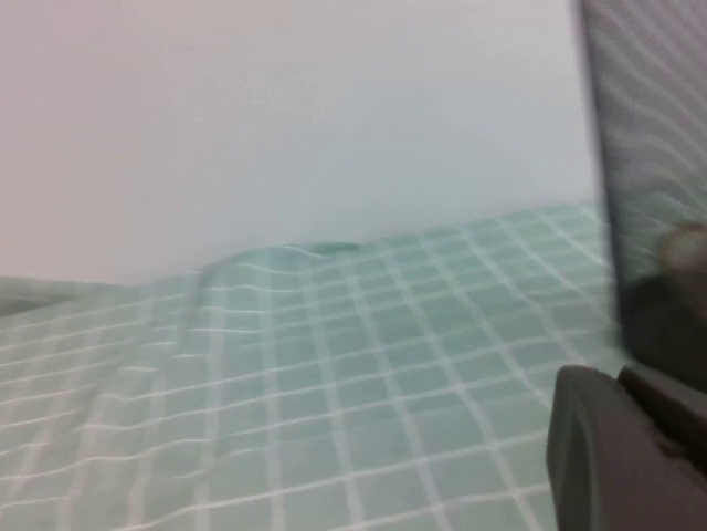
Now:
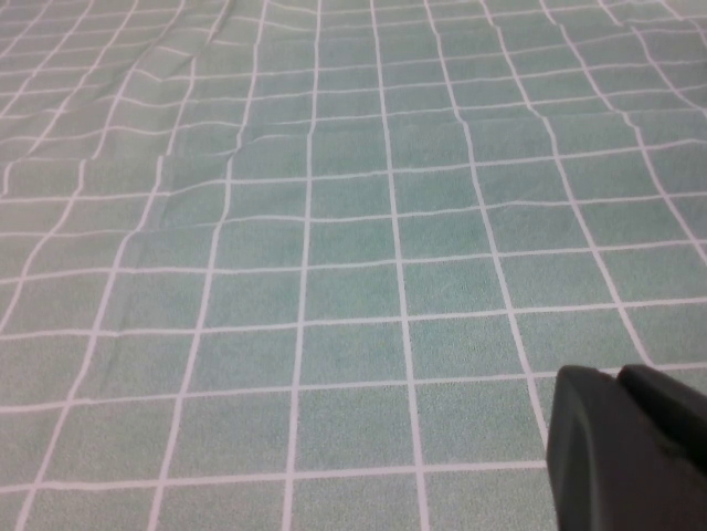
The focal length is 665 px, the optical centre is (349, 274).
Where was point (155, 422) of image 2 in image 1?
out of view
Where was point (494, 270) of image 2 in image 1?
out of view
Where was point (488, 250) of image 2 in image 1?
out of view
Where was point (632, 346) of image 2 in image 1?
out of view
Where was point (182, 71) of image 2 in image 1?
[147, 389]
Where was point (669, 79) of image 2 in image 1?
[572, 348]
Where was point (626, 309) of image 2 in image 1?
out of view
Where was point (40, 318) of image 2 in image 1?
out of view
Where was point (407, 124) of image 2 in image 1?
[354, 421]
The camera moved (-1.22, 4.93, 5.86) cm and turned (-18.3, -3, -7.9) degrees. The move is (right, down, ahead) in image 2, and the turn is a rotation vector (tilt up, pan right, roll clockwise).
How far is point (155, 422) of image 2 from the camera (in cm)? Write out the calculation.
Same point in image 1: out of view, so can't triangulate
Depth: about 27.8 cm
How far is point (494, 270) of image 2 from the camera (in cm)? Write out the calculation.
Same point in image 1: out of view, so can't triangulate
Depth: about 32.7 cm
